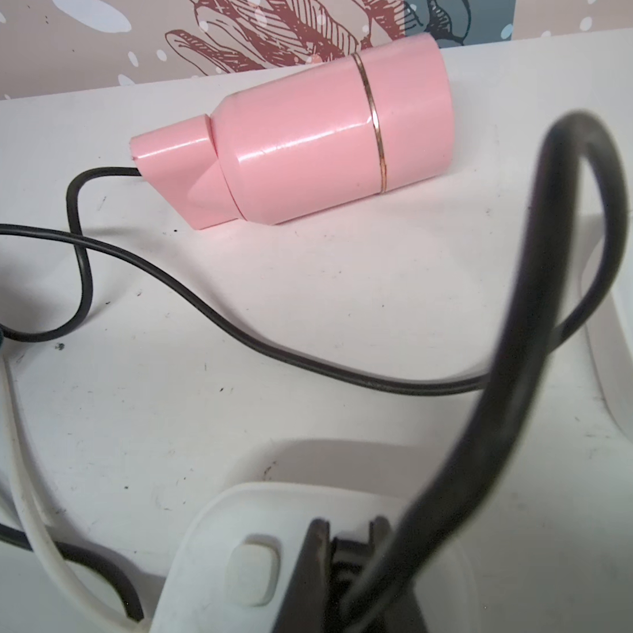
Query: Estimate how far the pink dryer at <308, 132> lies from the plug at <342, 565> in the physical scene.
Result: In the real scene, the plug at <342, 565> and the pink dryer at <308, 132> are separated by 0.171 metres, point to point.
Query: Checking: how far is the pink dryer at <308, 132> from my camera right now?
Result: In this image, the depth of the pink dryer at <308, 132> is roughly 0.188 metres.
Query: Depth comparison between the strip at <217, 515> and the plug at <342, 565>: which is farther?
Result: Of the strip at <217, 515> and the plug at <342, 565>, the one with the larger depth is the strip.
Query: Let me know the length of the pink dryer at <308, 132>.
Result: Measured end to end, the pink dryer at <308, 132> is approximately 0.155 metres.
